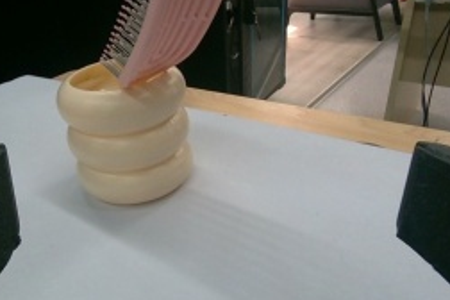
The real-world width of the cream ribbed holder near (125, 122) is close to 9.8 cm.
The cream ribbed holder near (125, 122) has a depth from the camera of 27.9 cm.
